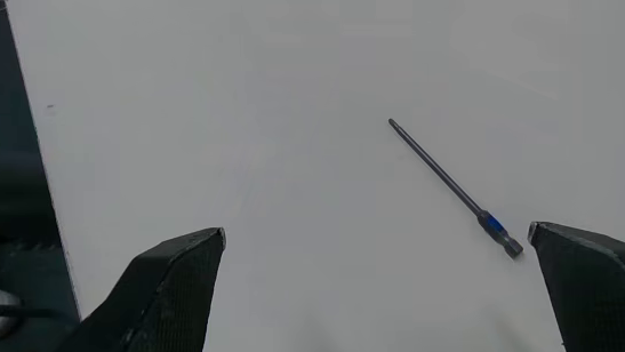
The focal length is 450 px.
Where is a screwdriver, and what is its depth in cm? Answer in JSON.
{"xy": [495, 230], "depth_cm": 19.8}
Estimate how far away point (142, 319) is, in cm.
6.2
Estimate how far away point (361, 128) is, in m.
0.236
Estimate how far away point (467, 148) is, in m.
0.225
